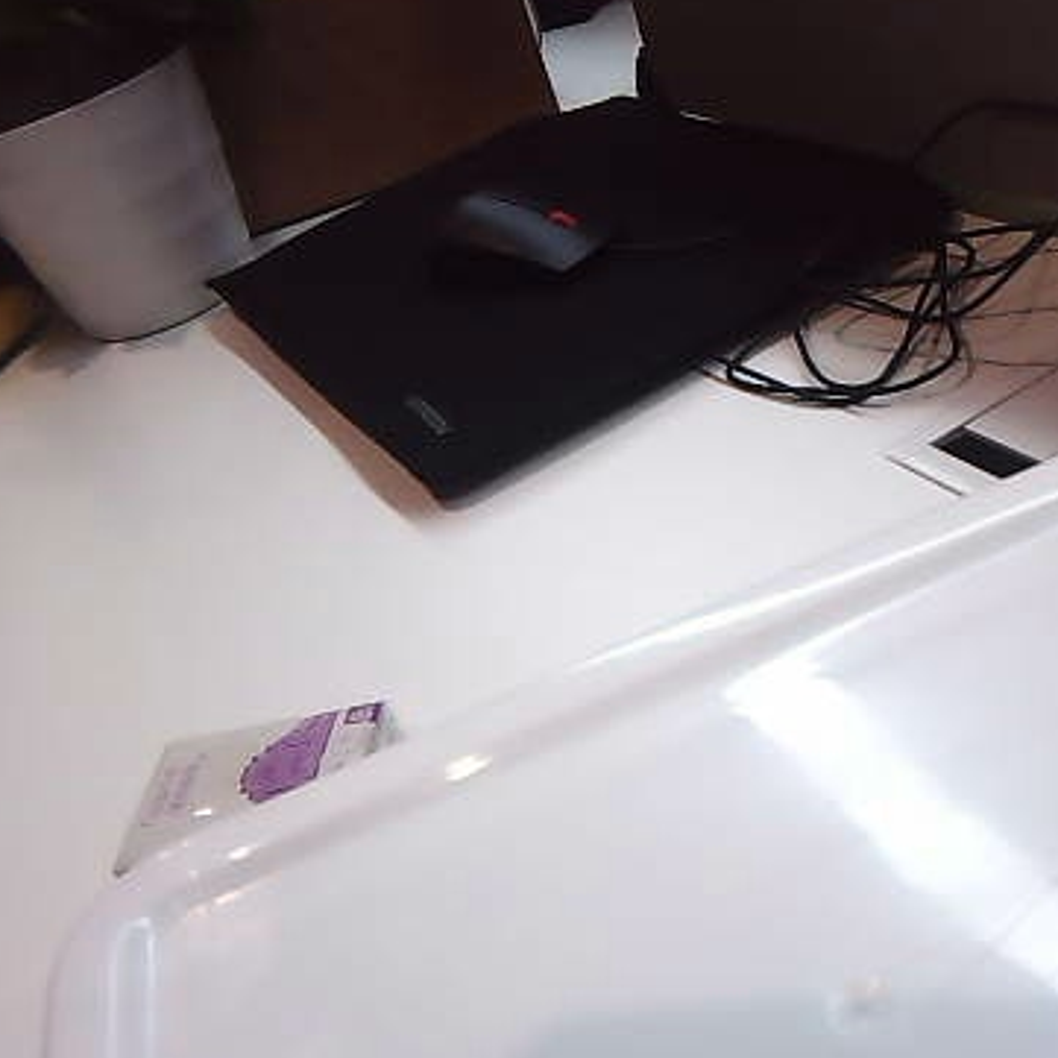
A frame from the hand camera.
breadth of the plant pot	0.13 m
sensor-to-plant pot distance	0.76 m
